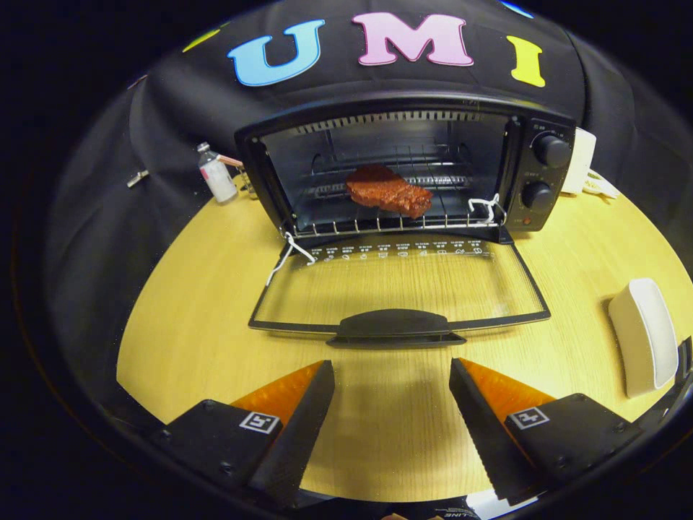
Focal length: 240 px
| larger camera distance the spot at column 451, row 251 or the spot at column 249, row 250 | the spot at column 249, row 250 |
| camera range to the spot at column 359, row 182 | 24.3 centimeters |
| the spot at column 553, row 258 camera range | 20.6 centimeters |
